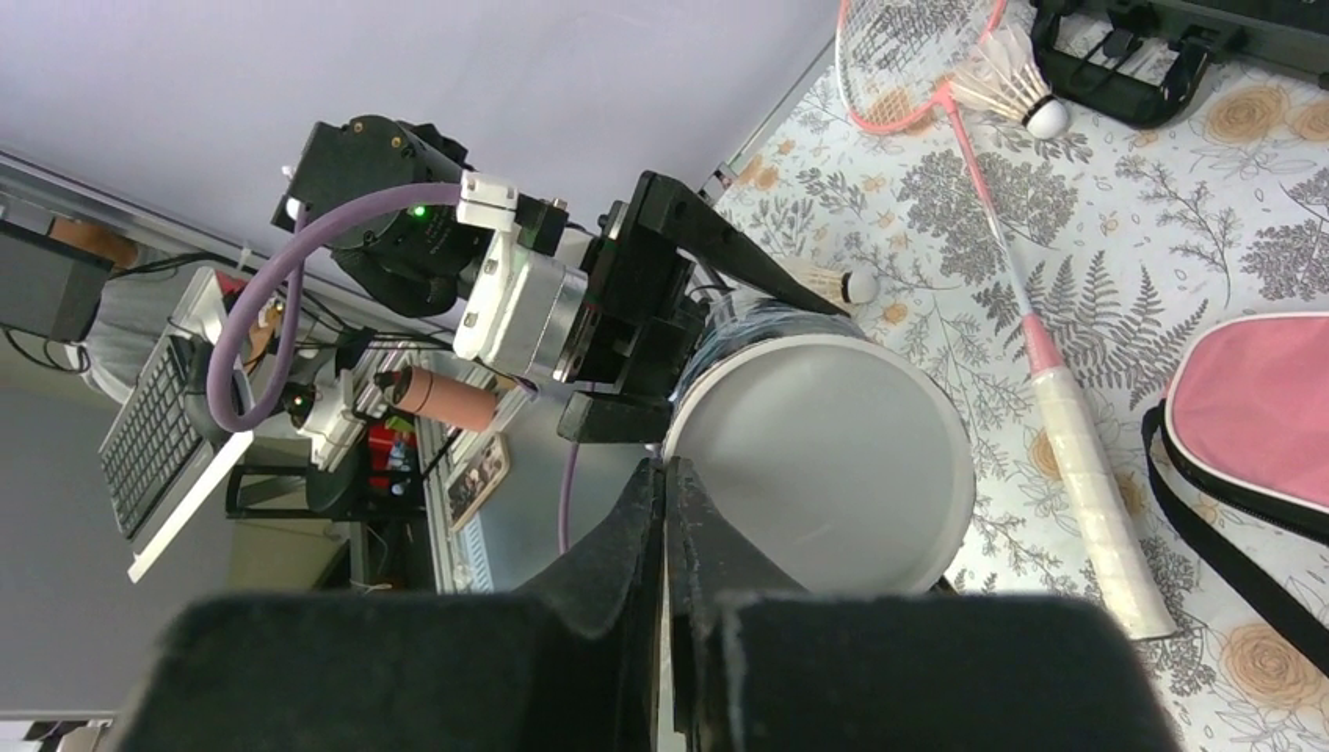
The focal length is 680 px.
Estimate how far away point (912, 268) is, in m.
0.560
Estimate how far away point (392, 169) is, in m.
0.263
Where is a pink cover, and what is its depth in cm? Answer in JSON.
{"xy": [1248, 400], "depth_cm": 35.7}
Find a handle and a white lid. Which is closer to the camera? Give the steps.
Handle: pixel (1132, 599), depth ≈ 36.1 cm
White lid: pixel (818, 431), depth ≈ 15.4 cm
Comparison: 15.4 < 36.1
Closer to the camera: white lid
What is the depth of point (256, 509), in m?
1.999
